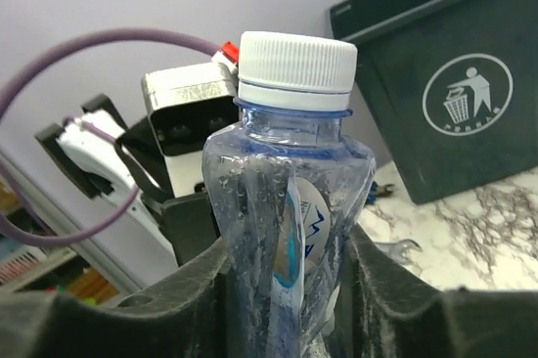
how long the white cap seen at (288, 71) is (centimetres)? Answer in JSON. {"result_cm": 3.1}
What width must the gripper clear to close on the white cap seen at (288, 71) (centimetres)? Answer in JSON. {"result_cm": 1.8}
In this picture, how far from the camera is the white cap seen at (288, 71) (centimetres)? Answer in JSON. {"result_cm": 9.6}
